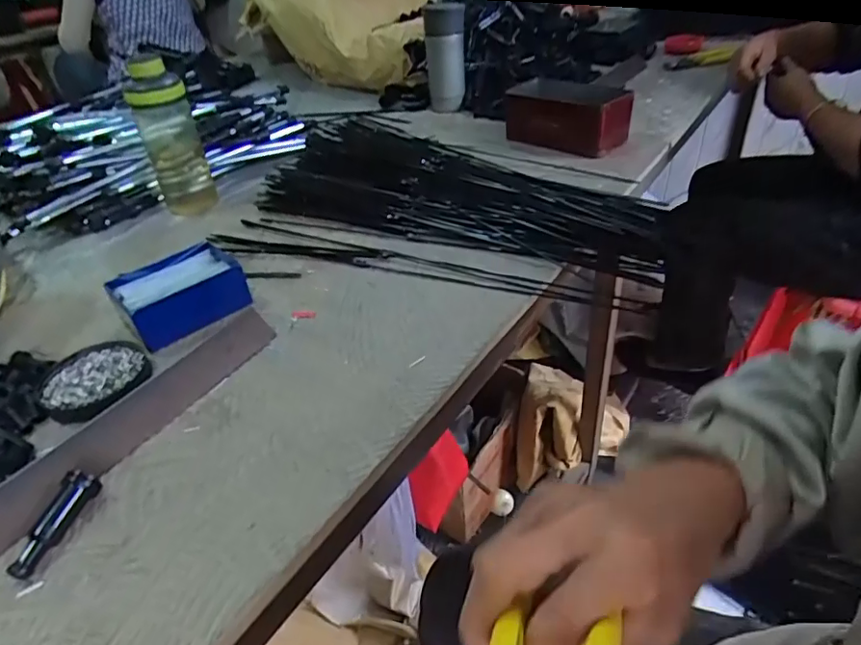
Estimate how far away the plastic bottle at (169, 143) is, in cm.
76.2
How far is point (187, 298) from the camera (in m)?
0.52
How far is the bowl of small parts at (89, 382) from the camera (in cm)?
46.9
